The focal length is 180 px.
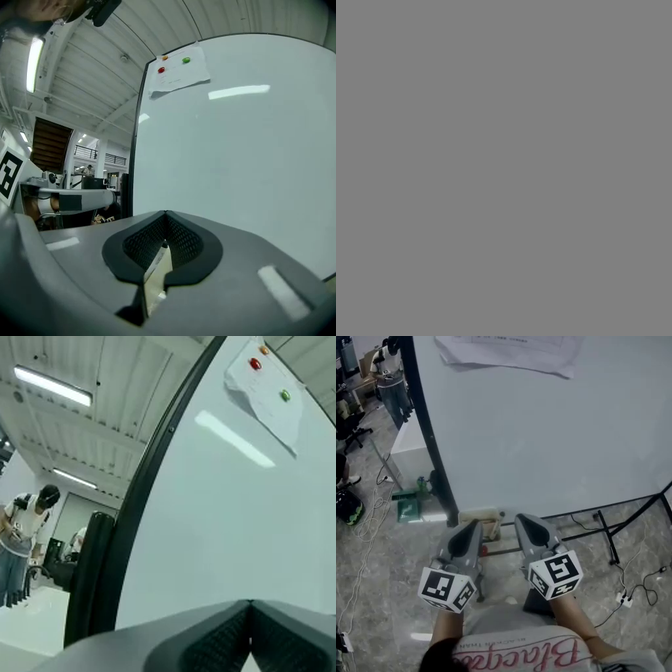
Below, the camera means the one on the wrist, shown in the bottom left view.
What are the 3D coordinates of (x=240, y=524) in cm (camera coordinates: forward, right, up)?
(21.0, 8.5, -2.5)

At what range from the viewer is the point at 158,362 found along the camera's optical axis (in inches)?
65.11

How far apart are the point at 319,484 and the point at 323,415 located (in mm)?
311

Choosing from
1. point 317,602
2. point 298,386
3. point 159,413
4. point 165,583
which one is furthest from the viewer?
point 159,413

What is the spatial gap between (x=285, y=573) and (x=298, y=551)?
5.4cm

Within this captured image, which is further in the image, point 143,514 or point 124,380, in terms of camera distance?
point 124,380

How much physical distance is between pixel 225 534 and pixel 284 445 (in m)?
0.22

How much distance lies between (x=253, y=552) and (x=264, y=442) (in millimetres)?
178

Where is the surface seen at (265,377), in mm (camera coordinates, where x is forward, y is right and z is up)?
(307, 176, 271)

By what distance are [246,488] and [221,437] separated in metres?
0.07

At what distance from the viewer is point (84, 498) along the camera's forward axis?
4702 mm

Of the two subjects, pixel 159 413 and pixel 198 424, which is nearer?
pixel 198 424

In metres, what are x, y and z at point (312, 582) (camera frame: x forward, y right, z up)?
(0.237, 0.241, -0.144)

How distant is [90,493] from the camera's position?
4.73 metres

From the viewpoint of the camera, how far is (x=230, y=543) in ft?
0.66

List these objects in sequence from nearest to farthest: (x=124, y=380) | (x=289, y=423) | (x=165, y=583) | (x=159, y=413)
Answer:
(x=165, y=583)
(x=289, y=423)
(x=124, y=380)
(x=159, y=413)

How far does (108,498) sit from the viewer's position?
4779mm

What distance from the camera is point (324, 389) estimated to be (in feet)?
3.56

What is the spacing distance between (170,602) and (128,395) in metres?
2.50

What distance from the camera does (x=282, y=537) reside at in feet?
0.76

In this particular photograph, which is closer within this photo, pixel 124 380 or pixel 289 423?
pixel 289 423

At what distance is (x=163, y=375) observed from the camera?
1.78 meters

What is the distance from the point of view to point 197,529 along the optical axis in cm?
19.1
